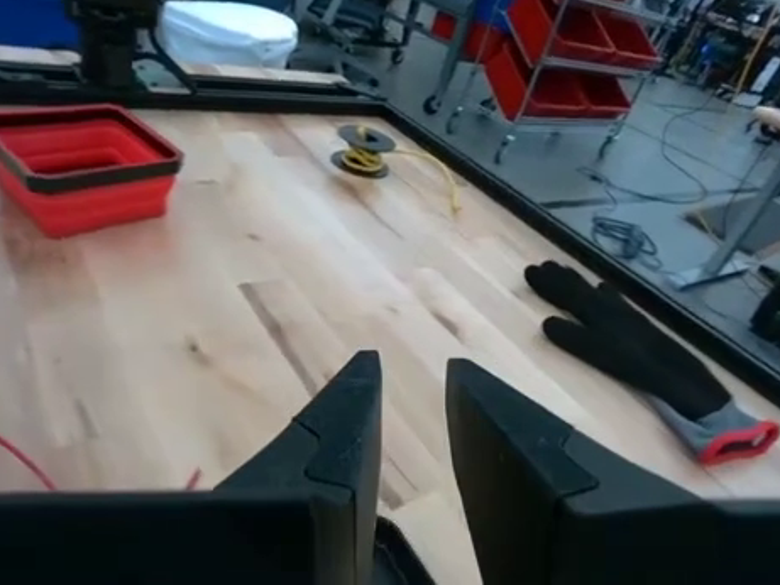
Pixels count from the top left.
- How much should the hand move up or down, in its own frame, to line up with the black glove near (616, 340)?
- down: 0.138 m
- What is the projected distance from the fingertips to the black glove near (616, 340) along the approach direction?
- 0.292 m
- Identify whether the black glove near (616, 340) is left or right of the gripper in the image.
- right
